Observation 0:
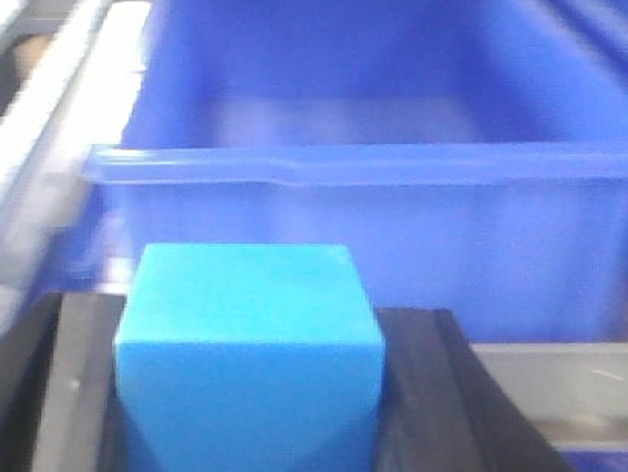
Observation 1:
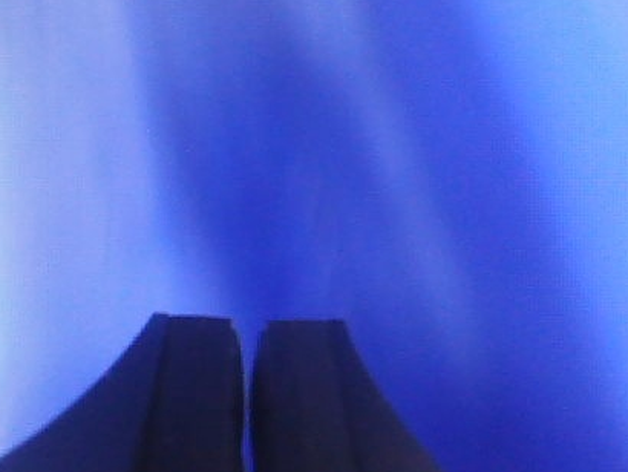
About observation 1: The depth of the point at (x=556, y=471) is 31 centimeters.
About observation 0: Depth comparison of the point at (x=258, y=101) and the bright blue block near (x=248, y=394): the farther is the point at (x=258, y=101).
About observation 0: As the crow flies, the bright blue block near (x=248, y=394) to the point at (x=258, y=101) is 80 centimeters.
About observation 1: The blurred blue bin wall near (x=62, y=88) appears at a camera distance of 38 centimeters.
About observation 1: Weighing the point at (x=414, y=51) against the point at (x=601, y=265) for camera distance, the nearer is the point at (x=601, y=265).
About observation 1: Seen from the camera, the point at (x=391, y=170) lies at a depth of 36 centimeters.
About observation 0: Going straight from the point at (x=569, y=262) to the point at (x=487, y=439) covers 45 centimeters.
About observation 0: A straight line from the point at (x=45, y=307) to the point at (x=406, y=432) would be 5 centimeters long.
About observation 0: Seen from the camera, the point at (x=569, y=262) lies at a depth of 51 centimeters.
